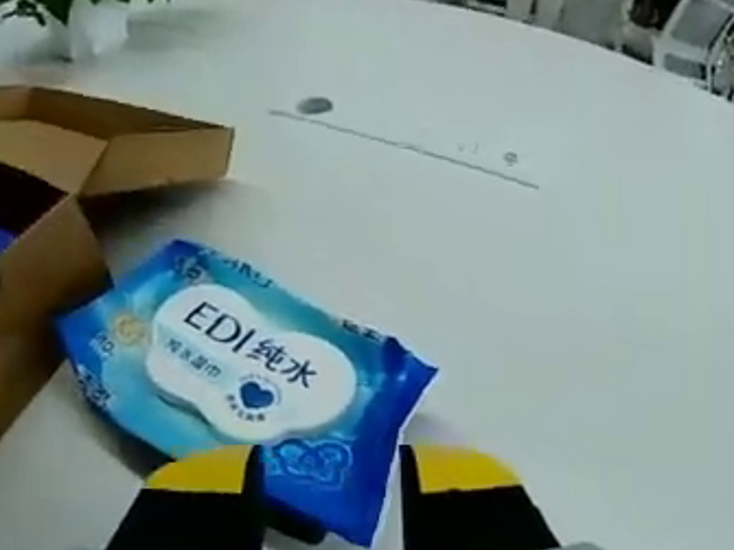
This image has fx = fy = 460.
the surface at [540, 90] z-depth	55.2 cm
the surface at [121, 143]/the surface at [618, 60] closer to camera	the surface at [121, 143]
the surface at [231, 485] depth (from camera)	8.8 cm
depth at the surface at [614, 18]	212.0 cm
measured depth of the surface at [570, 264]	33.2 cm
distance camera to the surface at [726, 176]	46.4 cm
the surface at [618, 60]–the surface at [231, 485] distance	92.5 cm
